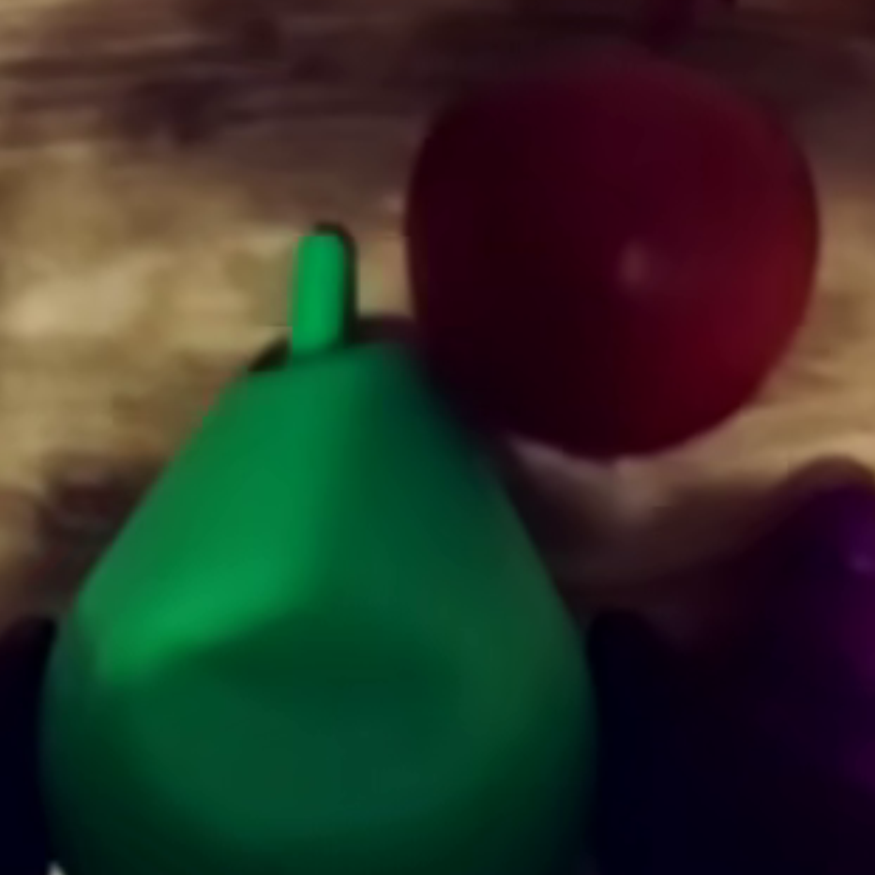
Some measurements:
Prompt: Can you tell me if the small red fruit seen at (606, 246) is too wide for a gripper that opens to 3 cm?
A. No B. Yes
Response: B

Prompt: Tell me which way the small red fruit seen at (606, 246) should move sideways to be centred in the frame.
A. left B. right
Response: A

